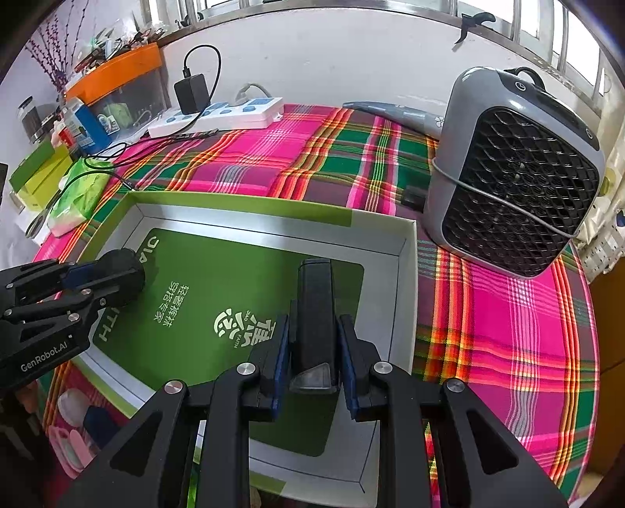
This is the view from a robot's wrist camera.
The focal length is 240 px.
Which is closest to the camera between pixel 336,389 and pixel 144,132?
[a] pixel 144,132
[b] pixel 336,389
b
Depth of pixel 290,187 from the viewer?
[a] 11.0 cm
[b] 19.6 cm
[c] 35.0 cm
b
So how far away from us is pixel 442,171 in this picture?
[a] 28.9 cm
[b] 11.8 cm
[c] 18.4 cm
b
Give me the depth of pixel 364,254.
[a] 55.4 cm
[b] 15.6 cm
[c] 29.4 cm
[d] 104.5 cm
b
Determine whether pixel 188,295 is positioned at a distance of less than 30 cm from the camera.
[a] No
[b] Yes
b
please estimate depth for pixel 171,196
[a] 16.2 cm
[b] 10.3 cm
a
